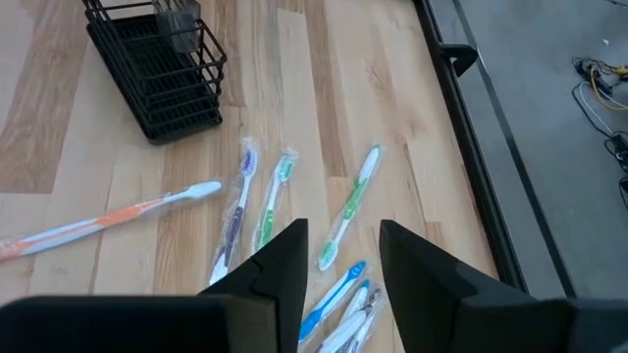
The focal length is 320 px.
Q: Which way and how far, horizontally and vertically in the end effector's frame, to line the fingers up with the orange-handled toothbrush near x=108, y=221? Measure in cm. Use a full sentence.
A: To center the orange-handled toothbrush near x=108, y=221 on the tool axis, the gripper moves 19.1 cm left and 7.8 cm down.
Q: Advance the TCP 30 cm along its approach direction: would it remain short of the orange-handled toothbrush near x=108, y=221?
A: no
